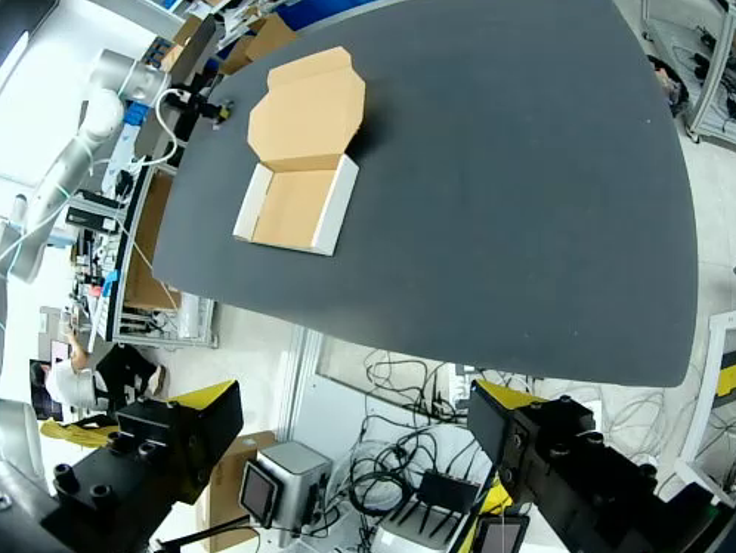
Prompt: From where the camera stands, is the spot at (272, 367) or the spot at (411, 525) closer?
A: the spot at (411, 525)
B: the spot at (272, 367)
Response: A

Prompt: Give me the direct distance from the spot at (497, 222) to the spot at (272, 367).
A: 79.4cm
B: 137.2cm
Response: B

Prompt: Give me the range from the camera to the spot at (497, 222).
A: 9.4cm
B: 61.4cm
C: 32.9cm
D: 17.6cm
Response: C

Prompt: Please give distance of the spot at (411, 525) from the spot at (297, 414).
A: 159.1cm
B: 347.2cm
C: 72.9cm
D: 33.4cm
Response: C

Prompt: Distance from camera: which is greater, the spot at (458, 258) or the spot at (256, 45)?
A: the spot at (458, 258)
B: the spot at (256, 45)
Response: B

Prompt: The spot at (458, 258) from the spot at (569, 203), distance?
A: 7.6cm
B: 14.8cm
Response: B

